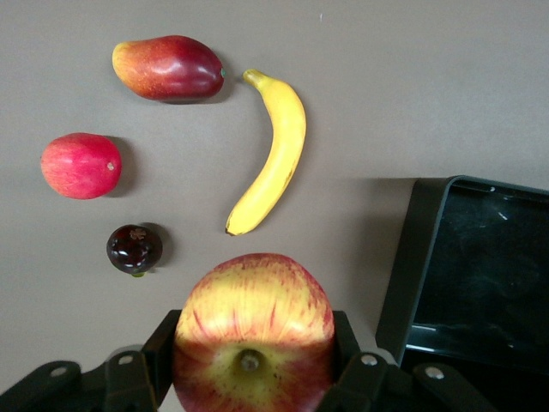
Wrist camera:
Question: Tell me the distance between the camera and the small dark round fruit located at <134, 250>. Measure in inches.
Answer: 14.9 inches

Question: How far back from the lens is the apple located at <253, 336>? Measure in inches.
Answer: 4.5 inches

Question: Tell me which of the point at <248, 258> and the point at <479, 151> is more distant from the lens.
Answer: the point at <479, 151>

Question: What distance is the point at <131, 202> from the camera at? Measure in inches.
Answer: 16.6 inches

